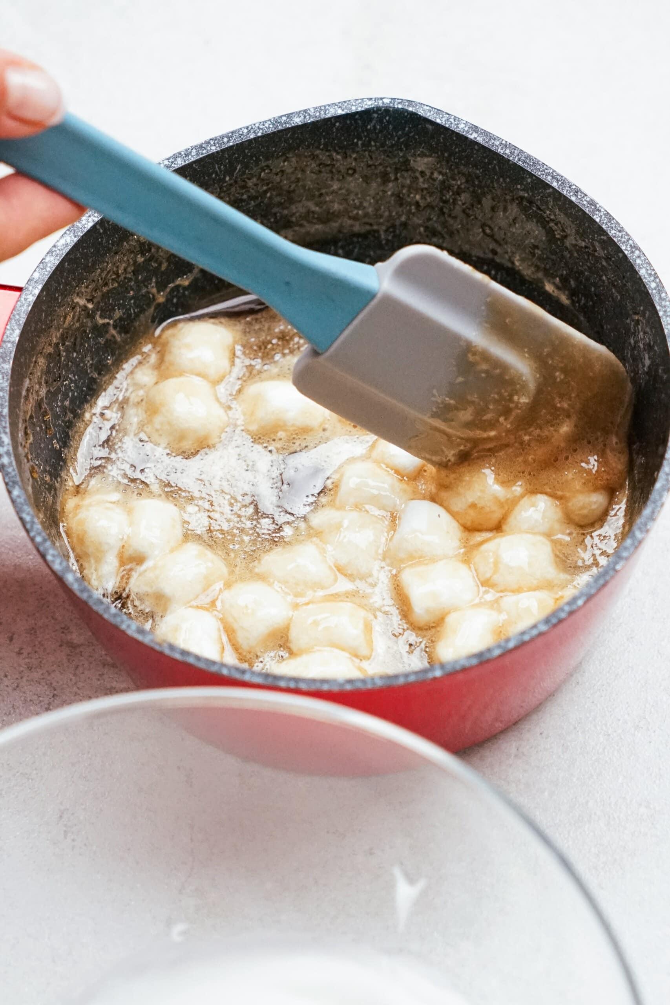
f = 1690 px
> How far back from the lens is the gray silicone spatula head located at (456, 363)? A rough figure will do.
It's roughly 40cm from the lens.
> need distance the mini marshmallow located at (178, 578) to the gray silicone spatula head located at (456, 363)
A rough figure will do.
It comes to 8cm.
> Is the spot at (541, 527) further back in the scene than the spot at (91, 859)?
yes
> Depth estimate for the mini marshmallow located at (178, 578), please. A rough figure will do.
Somewhere near 40cm.
